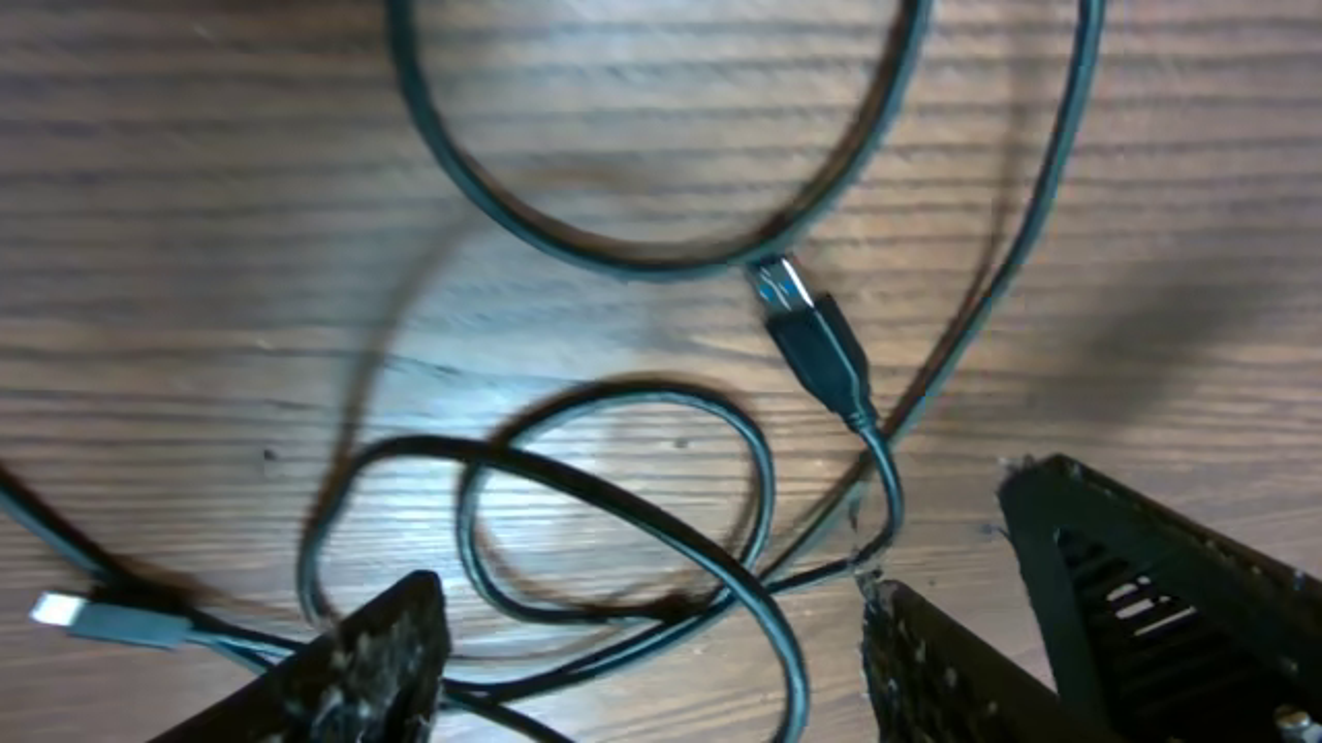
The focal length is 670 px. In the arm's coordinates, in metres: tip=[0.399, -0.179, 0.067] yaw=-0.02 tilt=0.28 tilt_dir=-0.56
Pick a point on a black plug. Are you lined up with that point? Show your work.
Black plug: pixel (823, 347)
Going straight down, the gripper lands at: (583, 343)
Error right in the picture ≈ 0.057 m
Error up in the picture ≈ -0.005 m
Picture right, in the arm's axes = (cos(yaw), sin(yaw)) = (cos(-0.02), sin(-0.02)) = (1.000, -0.020)
Picture up, in the arm's axes = (-sin(yaw), cos(yaw)) = (0.020, 1.000)
Move = error right × picture right + error up × picture up = 0.057 × (1.000, -0.020) + (-0.005) × (0.020, 1.000) = (0.057, -0.006) m
Goal = tip + move = (0.399, -0.179) + (0.057, -0.006) = (0.456, -0.185) m
Distance to move = √(0.057² + (-0.006)²) = 0.057 m
Lined up (within 0.02 m)? 0.057 ≥ 0.02, so no
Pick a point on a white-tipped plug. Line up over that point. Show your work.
White-tipped plug: pixel (63, 611)
Going straight down, the gripper lands at: (583, 343)
Error right in the picture ≈ -0.130 m
Error up in the picture ≈ -0.057 m
Picture right, in the arm's axes = (cos(yaw), sin(yaw)) = (cos(-0.02), sin(-0.02)) = (1.000, -0.020)
Picture up, in the arm's axes = (-sin(yaw), cos(yaw)) = (0.020, 1.000)
Move = error right × picture right + error up × picture up = -0.130 × (1.000, -0.020) + (-0.057) × (0.020, 1.000) = (-0.131, -0.054) m
Goal = tip + move = (0.399, -0.179) + (-0.131, -0.054) = (0.268, -0.233) m
Distance to move = √((-0.131)² + (-0.054)²) = 0.142 m
Lined up to begin with (within 0.02 m)? 0.142 ≥ 0.02, so no
